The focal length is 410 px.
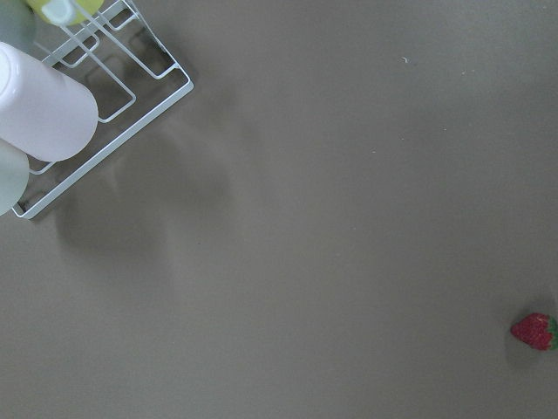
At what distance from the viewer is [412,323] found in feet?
1.242

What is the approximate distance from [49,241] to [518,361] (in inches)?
18.47

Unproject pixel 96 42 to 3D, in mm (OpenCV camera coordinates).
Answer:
(-201, -186, 444)

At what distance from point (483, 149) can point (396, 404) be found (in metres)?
0.257

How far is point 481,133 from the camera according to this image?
40.2cm

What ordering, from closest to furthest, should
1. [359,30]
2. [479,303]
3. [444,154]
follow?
1. [479,303]
2. [444,154]
3. [359,30]

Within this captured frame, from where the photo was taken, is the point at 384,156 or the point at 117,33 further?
the point at 117,33

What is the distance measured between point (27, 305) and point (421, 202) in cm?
40.7

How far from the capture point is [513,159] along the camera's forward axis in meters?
0.396

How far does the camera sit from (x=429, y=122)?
40.8 cm

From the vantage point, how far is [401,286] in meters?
0.385

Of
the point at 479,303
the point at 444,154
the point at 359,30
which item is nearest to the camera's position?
the point at 479,303

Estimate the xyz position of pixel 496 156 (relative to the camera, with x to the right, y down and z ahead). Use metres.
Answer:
(0.213, -0.054, 0.398)

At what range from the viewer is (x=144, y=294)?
0.402 meters

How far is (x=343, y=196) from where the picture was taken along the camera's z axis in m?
0.403

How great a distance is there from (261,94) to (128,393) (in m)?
0.324

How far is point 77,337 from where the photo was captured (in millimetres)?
400

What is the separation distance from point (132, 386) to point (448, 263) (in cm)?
32.3

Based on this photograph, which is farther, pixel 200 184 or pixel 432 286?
pixel 200 184

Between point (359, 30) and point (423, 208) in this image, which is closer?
point (423, 208)

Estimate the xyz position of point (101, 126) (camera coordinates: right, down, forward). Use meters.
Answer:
(-0.189, -0.091, 0.431)

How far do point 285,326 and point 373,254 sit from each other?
10.9 centimetres

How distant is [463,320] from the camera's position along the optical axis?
376 mm
